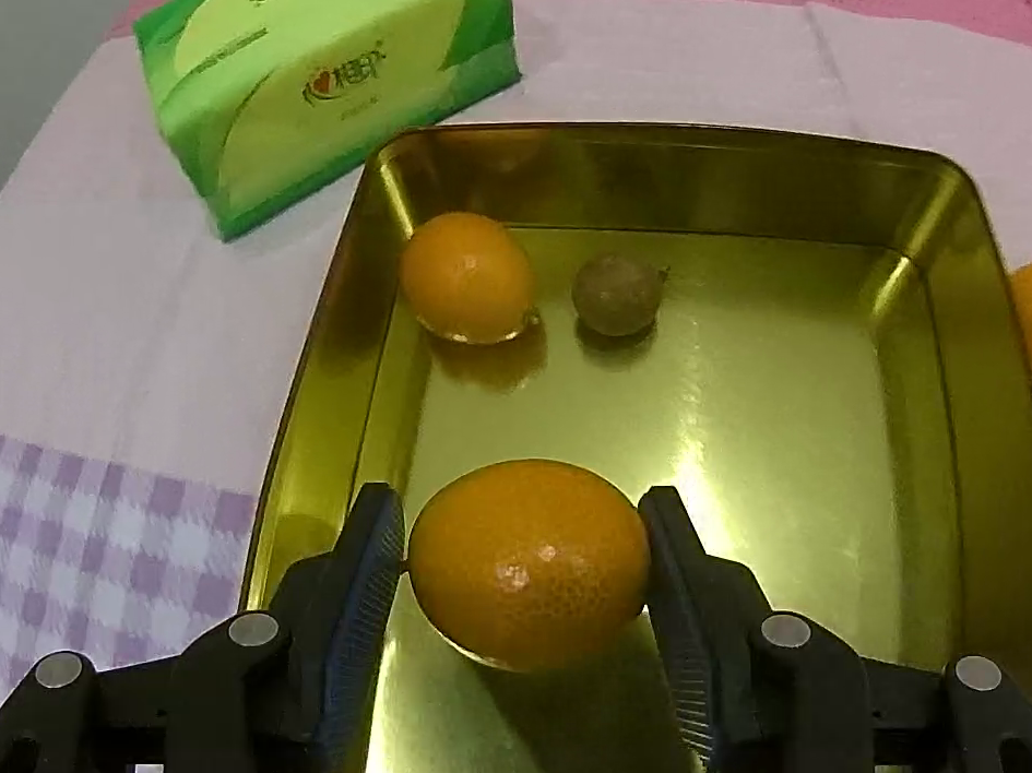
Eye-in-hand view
(1) Of the two, the green tissue pack and the cloth, which is closest to the camera?
Solution: the green tissue pack
(2) Of the two, the small brown round fruit and the gold tin tray, which is closest to the camera?
Solution: the gold tin tray
(3) How wide is the small brown round fruit, for grasping purposes?
Solution: approx. 25 millimeters
